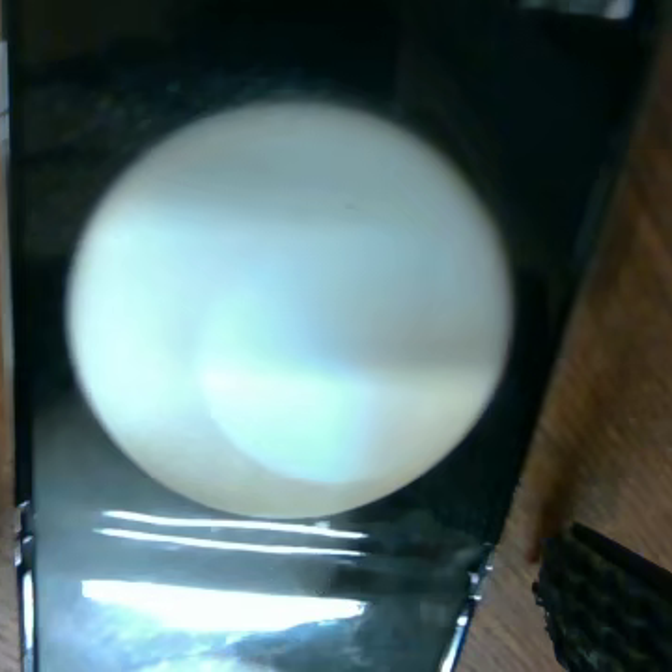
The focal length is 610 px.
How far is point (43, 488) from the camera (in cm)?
8.7
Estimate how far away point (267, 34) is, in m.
0.067
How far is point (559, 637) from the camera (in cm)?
9.6
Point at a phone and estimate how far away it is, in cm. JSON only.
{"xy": [168, 585], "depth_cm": 9.4}
